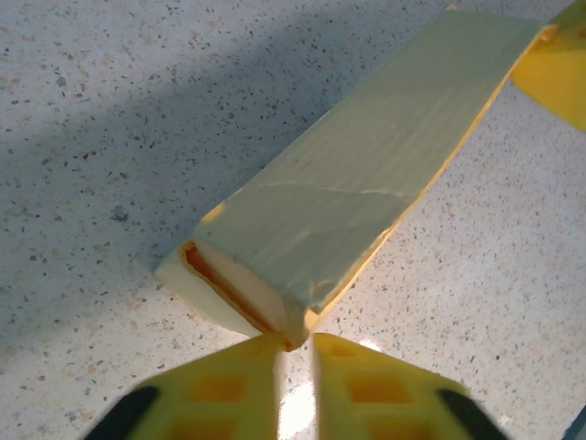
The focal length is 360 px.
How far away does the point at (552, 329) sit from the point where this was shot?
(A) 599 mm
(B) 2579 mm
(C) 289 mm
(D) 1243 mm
C
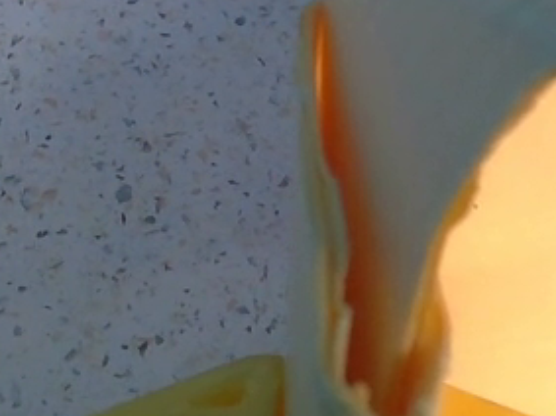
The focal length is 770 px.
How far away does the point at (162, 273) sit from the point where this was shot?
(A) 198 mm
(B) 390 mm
A
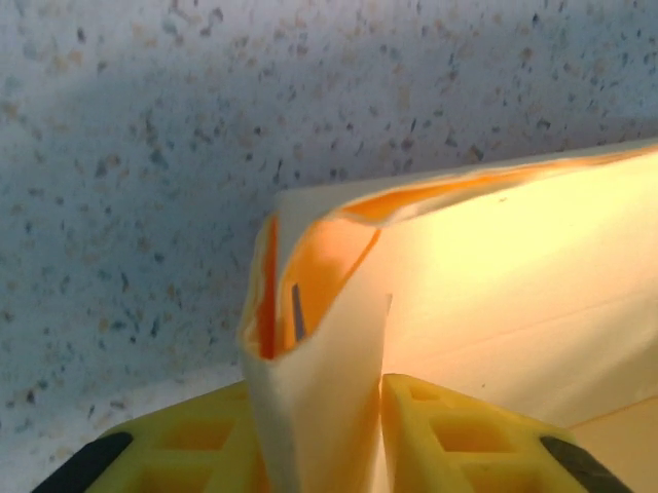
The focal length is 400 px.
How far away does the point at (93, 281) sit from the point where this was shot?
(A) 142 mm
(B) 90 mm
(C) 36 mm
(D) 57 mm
B
